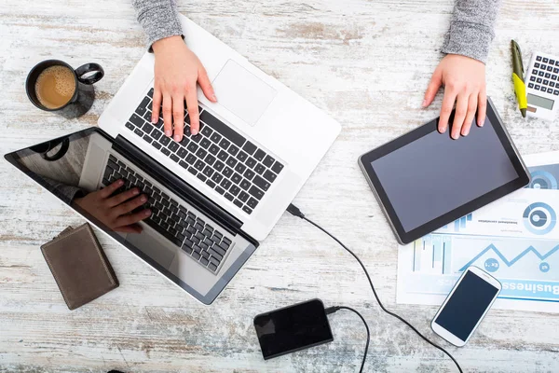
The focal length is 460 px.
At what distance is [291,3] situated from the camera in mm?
947

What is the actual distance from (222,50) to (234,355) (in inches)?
24.2

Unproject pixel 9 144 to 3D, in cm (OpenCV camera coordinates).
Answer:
(-56, -9, 96)

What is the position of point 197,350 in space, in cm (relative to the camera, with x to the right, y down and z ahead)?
(-17, 34, 95)

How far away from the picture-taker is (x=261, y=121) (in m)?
0.90

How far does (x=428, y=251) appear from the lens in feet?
3.05

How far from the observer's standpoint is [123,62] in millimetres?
955

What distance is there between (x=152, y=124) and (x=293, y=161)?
0.94 ft

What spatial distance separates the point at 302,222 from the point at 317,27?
396 mm

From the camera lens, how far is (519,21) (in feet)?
3.04

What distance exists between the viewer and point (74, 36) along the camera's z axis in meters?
0.96

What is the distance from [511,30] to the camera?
928mm

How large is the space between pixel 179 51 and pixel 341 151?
0.37 meters

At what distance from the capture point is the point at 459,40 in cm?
90

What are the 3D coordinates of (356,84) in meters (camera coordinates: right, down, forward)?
(0.16, -0.21, 0.94)

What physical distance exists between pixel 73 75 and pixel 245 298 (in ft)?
1.81

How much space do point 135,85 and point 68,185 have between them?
234 mm

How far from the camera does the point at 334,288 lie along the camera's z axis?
0.94 meters
